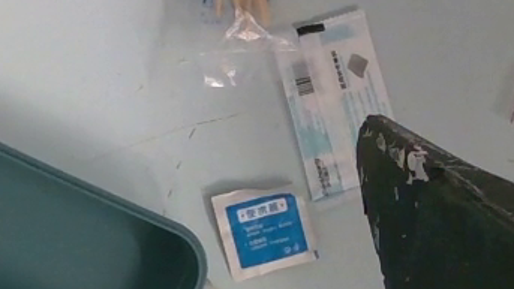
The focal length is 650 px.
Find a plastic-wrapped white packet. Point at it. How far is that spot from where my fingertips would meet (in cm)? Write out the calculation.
Where the fingertips would meet: at (168, 134), depth ≈ 14.9 cm
Plastic-wrapped white packet: at (261, 216), depth ≈ 35.1 cm
Forward = object depth − fingertip depth = 35.1 − 14.9 = 20.2 cm
Right of the fingertips ≈ 4.8 cm
Down from the fingertips ≈ 7.1 cm
Distance = √(forward² + right² + down²) = √(20.2² + 4.8² + 7.1²) = 21.9 cm
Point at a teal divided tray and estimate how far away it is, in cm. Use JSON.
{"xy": [84, 271], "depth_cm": 33.8}
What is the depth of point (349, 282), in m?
0.36
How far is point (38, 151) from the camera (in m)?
0.34
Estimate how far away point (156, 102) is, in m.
0.35
